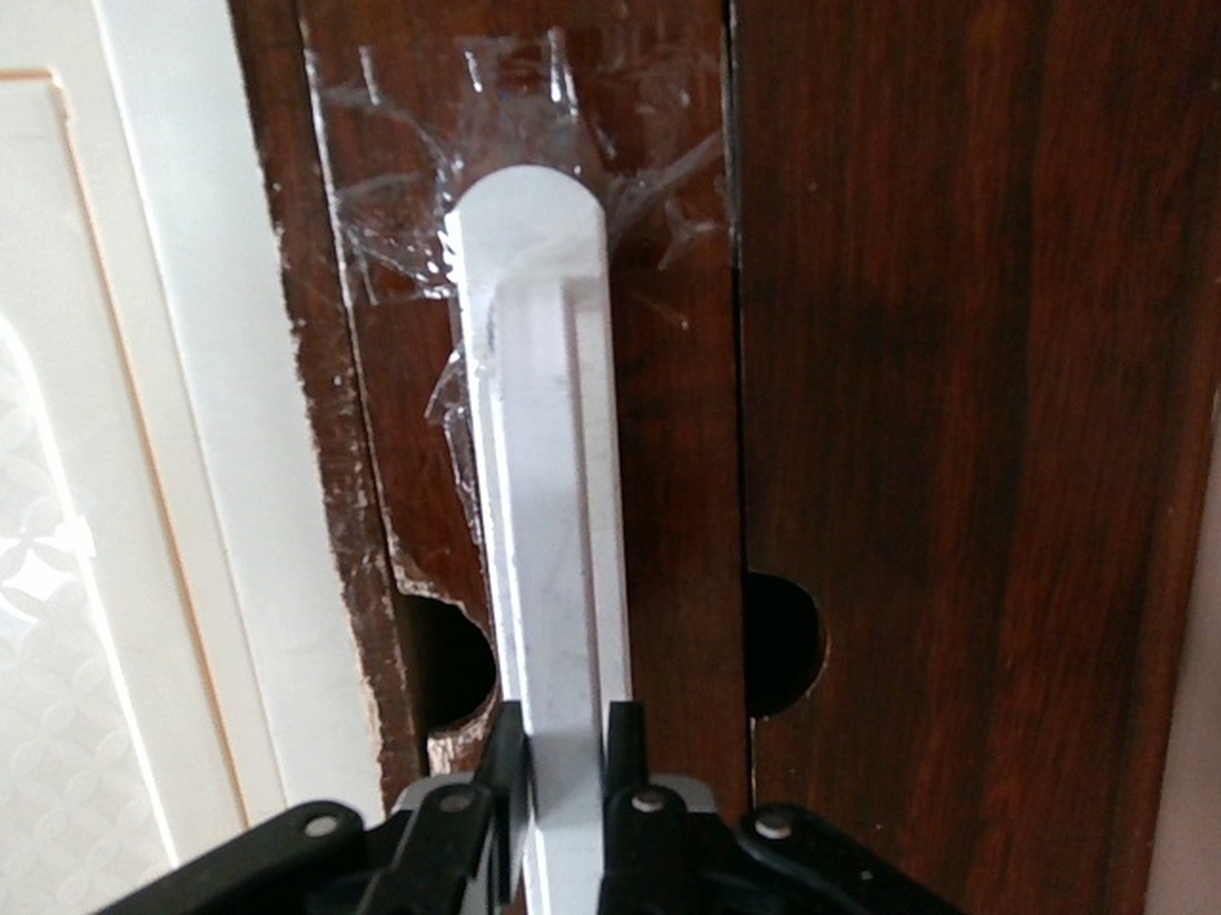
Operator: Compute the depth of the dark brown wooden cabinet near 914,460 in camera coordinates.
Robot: 16.7 centimetres
